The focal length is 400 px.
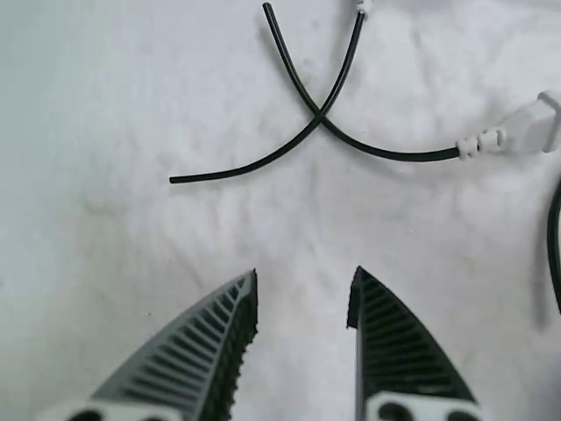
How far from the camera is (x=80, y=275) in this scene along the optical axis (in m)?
0.176

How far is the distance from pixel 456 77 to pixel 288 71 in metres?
0.067

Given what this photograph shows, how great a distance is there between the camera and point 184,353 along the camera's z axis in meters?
0.093

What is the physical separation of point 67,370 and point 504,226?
0.608 feet

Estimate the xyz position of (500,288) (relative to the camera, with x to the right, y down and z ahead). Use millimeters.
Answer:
(83, 30, 145)

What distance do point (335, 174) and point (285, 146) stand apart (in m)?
0.024

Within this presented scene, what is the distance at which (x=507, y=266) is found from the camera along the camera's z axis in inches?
5.74

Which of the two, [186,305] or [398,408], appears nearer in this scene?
[398,408]

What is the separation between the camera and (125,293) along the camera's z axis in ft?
0.559

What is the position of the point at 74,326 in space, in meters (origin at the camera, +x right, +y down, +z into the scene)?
(-0.085, 0.052, 0.173)

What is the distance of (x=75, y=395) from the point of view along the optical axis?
0.551ft

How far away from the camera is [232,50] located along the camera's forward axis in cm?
17.7

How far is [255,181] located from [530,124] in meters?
0.104

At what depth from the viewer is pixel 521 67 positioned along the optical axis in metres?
0.154

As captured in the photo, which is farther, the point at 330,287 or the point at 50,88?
the point at 50,88

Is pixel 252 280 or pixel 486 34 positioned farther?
pixel 486 34

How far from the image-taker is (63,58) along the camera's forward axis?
193 mm

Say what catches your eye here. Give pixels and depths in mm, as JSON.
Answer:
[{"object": "white plug", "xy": [526, 132], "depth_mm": 144}]
